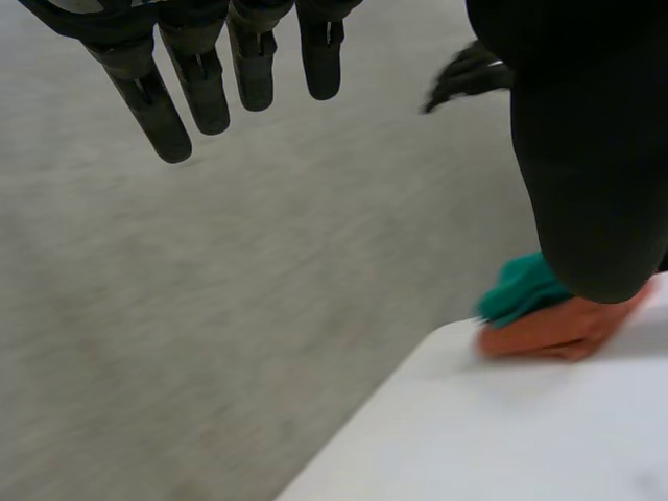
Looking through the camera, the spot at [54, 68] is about 65.7cm away.
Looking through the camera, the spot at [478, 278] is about 114.1cm away.
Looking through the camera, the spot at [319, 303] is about 81.6cm away.
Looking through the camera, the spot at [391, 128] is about 111.7cm away.
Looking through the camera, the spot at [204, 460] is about 61.2cm away.
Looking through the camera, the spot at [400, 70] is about 122.3cm away.
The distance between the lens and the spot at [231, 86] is 84.6cm.
